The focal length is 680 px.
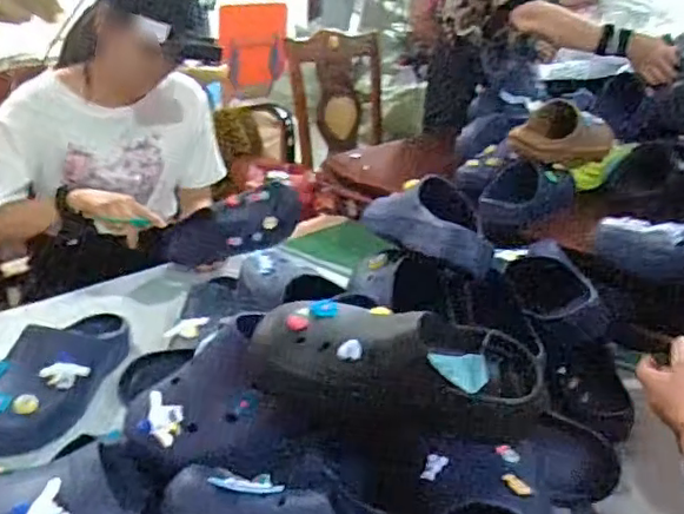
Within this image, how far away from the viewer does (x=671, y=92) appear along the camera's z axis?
1378 millimetres

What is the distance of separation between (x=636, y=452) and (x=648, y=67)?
0.895m

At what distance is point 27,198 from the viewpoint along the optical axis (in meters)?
1.217

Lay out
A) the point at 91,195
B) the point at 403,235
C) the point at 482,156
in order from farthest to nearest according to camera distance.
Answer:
1. the point at 482,156
2. the point at 91,195
3. the point at 403,235

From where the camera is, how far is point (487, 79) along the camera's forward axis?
1592 millimetres

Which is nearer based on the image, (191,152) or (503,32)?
(191,152)

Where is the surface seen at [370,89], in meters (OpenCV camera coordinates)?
(0.091, -0.541, 2.203)

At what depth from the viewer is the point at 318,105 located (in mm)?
2085

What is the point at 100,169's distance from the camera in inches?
48.66

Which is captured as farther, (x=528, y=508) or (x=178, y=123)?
(x=178, y=123)

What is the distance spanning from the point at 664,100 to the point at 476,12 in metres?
0.467

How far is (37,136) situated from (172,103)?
25.3 centimetres

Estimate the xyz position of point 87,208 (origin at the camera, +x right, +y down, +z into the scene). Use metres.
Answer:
(-0.423, -0.081, 1.139)

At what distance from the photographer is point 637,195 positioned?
4.011 feet

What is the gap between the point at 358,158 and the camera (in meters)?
1.399

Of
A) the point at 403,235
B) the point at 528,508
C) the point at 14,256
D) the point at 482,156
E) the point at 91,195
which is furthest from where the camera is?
the point at 14,256

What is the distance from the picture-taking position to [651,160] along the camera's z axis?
3.994 ft

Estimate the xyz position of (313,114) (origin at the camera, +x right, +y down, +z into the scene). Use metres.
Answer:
(-0.086, -0.430, 2.073)

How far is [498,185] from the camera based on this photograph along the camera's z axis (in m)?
1.183

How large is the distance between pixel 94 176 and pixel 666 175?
1.016m

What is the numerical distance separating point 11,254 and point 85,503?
3.579ft

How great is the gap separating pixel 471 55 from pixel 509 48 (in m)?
0.098
